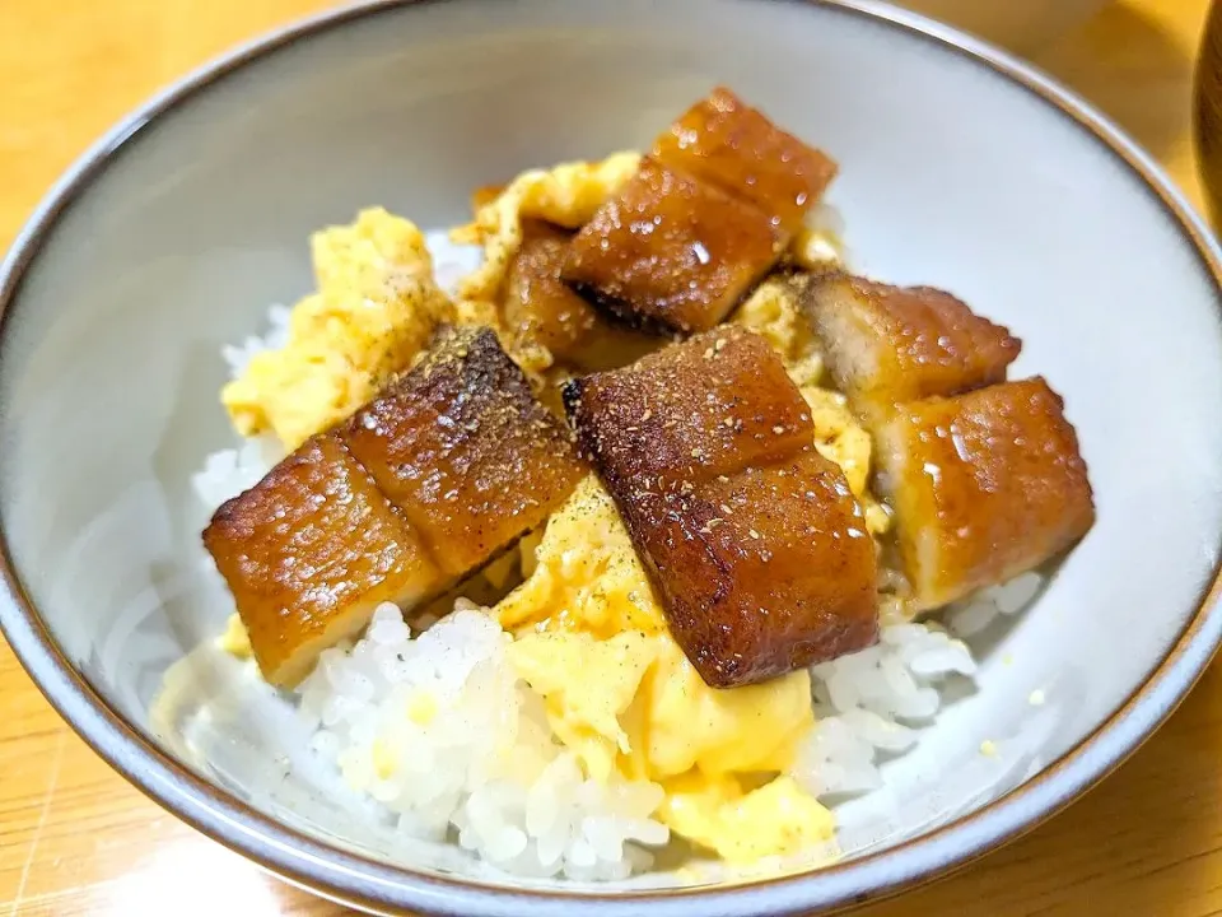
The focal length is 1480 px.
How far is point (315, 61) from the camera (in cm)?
20.0
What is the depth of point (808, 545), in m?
0.156
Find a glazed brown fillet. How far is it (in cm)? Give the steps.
Position in the image: (391, 501)
Edges: (238, 611), (532, 398)
Size in the image = √((532 − 238)² + (611 − 398)²) = 363 px
Physical size ≈ 4.1 cm
Distance = focal length × physical size / size in the image = 1480 × 4.1 / 363 = 16.7 cm
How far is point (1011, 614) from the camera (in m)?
0.177
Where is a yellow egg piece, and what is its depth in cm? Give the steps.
Position in the image: (344, 330)
Edges: (252, 434), (420, 233)
Size in the image = √((420 − 252)² + (434 − 233)²) = 262 px
Physical size ≈ 3.3 cm
Distance = focal length × physical size / size in the image = 1480 × 3.3 / 262 = 18.6 cm
